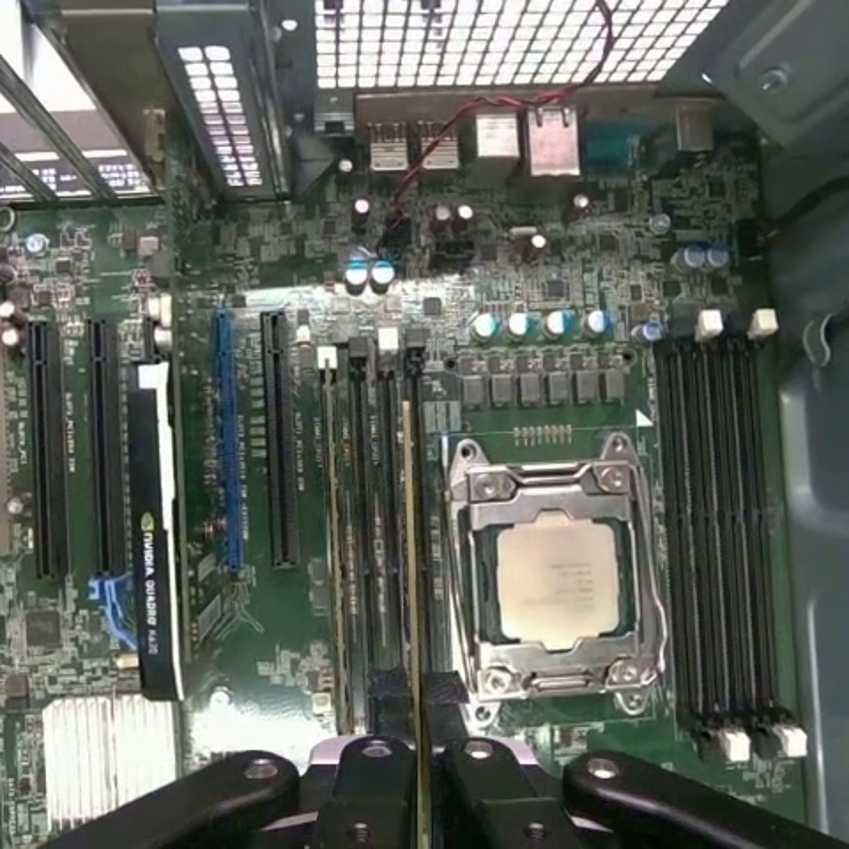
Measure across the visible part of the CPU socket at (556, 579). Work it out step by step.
Real size: about 8.3 cm
Opposite edges: (555, 465), (558, 696)
Apparent size = sqrt((558 - 555)^2 + (696 - 465)^2) = 231 px
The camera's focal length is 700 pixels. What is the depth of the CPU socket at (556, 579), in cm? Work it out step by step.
Distance from the camera = focal length * real size / apparent size = 700 * 8.3 / 231 = 25.2 cm
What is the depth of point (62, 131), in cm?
19.8
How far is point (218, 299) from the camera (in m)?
0.245
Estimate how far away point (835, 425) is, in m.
0.240
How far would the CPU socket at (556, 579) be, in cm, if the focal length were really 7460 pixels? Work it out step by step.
Distance from the camera = focal length * real size / apparent size = 7460 * 8.3 / 231 = 268.0 cm
